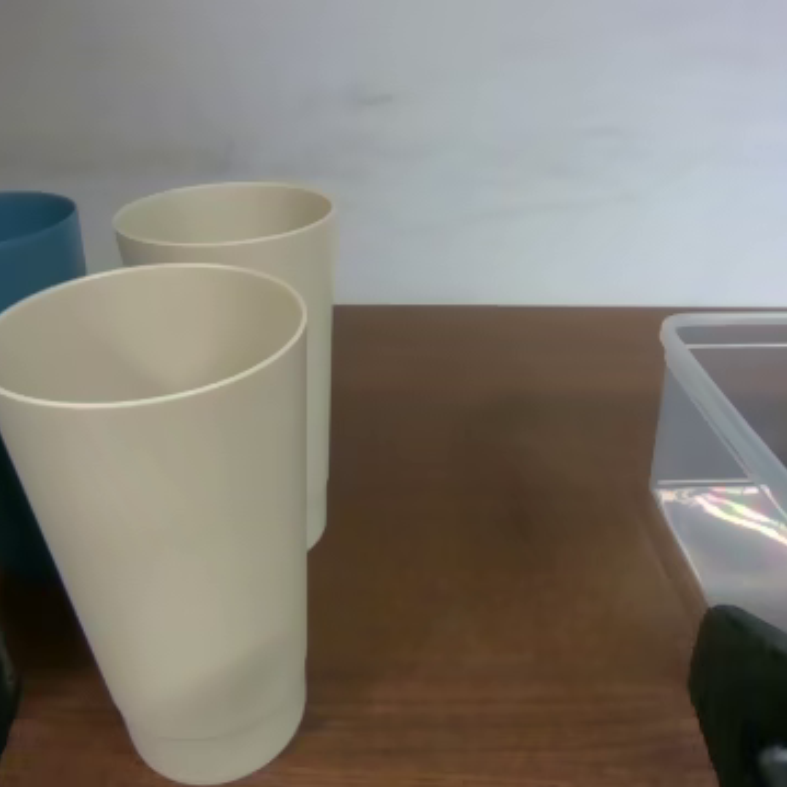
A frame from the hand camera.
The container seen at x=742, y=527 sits 25.4 centimetres from the gripper's fingertips.
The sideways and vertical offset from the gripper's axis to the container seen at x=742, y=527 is 15.8 centimetres right and 10.5 centimetres down.
